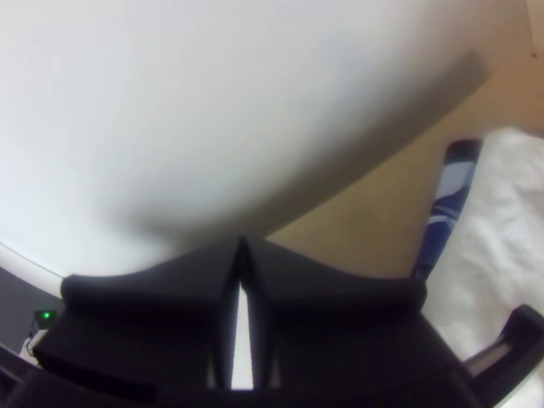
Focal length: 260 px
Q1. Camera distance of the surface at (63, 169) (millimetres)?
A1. 415 mm

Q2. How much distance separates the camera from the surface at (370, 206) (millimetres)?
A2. 242 mm

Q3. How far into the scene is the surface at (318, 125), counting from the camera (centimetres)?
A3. 42.0 cm

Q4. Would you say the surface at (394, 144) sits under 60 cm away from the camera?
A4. yes

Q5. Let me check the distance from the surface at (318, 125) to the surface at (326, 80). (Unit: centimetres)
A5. 8.4 cm

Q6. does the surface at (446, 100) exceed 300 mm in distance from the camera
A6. yes

